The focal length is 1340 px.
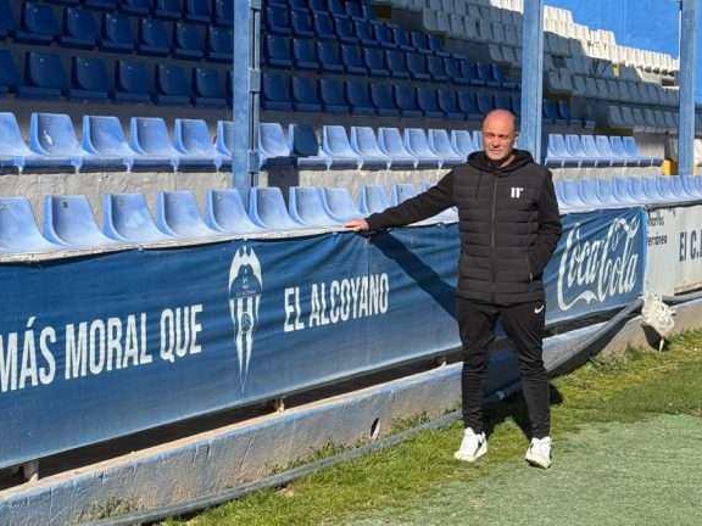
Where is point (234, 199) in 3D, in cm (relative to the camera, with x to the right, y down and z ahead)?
(-74, -41, 850)

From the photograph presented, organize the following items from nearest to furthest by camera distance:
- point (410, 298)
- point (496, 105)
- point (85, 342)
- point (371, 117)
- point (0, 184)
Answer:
1. point (85, 342)
2. point (410, 298)
3. point (0, 184)
4. point (371, 117)
5. point (496, 105)

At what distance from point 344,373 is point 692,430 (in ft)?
7.02

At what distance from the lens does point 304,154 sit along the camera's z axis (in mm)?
13524

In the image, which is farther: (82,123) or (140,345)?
(82,123)

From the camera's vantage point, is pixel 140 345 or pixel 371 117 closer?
pixel 140 345

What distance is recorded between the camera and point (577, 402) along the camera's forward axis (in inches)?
345

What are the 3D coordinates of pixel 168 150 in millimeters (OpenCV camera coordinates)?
(-1578, -976, 11626)

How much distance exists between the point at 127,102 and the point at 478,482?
7.29m

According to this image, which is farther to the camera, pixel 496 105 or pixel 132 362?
pixel 496 105

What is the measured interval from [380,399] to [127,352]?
85.9 inches

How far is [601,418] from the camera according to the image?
818 centimetres

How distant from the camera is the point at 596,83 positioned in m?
24.9

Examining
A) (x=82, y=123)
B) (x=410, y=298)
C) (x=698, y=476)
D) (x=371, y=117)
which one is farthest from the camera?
(x=371, y=117)

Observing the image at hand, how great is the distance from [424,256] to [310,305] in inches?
53.7

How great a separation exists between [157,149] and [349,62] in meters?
6.35

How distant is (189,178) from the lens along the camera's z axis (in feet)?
38.1

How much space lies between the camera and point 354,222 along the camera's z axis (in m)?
7.32

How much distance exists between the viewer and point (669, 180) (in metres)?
16.2

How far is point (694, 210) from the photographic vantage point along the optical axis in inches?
496

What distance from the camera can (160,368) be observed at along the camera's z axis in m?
5.84

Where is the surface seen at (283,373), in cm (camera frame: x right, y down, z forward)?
(-34, 56, 676)

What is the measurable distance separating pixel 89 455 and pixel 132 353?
0.50 meters
